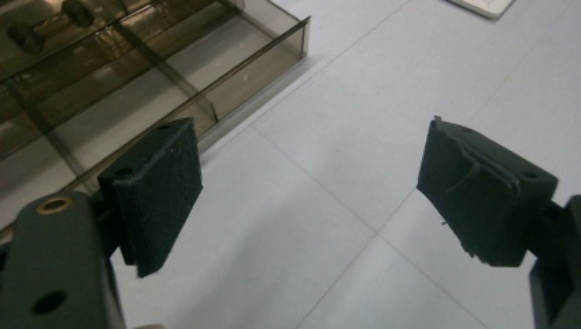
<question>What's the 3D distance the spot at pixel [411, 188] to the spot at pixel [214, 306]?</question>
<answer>112 mm</answer>
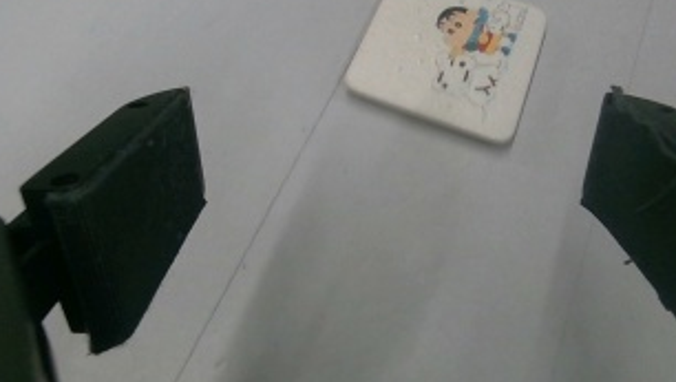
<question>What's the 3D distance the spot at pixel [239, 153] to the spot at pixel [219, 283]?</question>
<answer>41 mm</answer>
